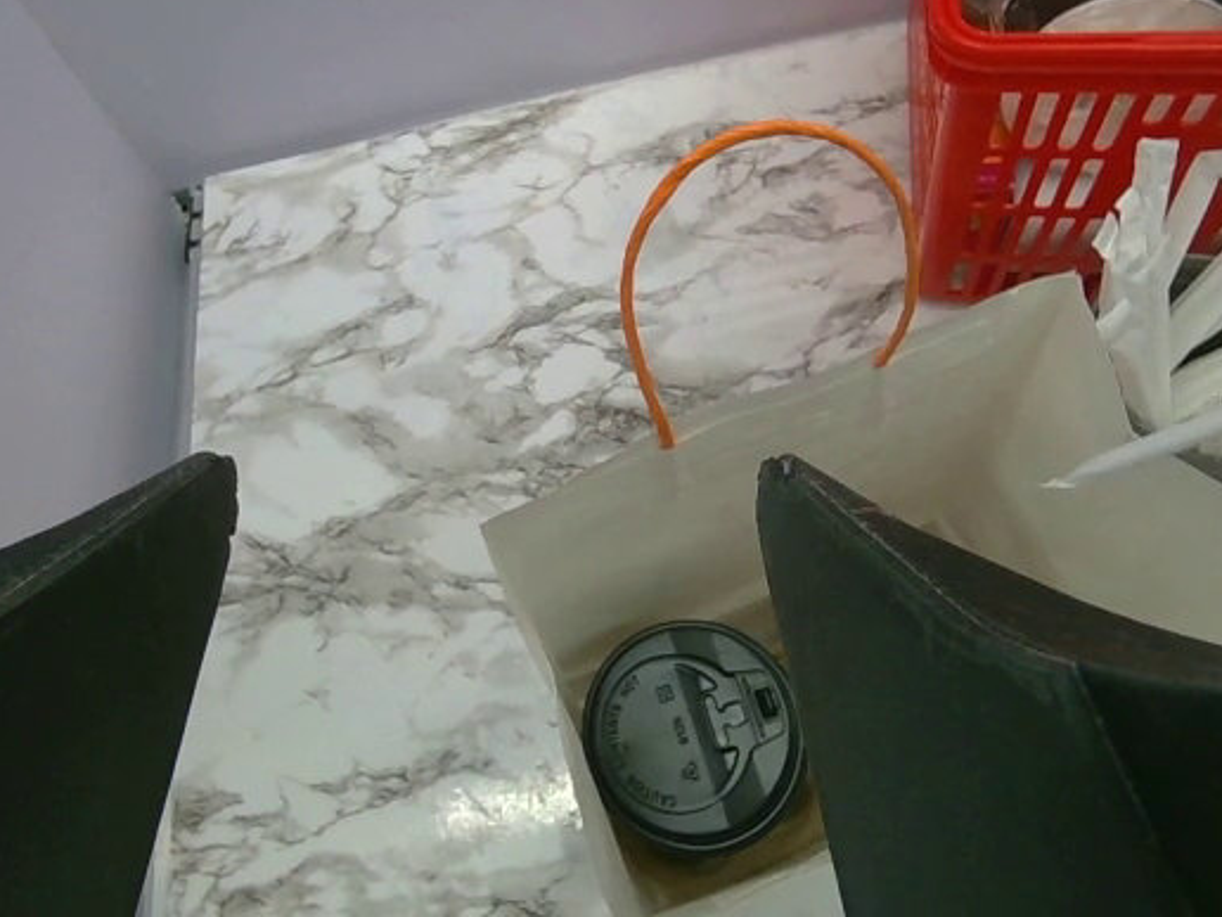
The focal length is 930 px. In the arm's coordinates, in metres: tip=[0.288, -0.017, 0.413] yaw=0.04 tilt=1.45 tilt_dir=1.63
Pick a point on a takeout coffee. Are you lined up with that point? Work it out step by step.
Takeout coffee: at (692, 735)
Going straight down, the gripper lands at: (616, 758)
Offset right in the picture ~ 0.031 m
Offset up in the picture ~ 0.007 m
Picture right, in the arm's axes = (cos(yaw), sin(yaw)) = (cos(0.04), sin(0.04)) = (0.999, 0.040)
Picture up, in the arm's axes = (-sin(yaw), cos(yaw)) = (-0.040, 0.999)
Move = offset right * picture right + offset up * picture up = 0.031 * (0.999, 0.040) + 0.007 * (-0.040, 0.999) = (0.031, 0.008) m
New position = tip + move = (0.288, -0.017) + (0.031, 0.008) = (0.319, -0.009) m
Distance to move = sqrt(0.031**2 + 0.008**2) = 0.032 m
Lined up (within 0.02 m)? 0.032 >= 0.02, so no
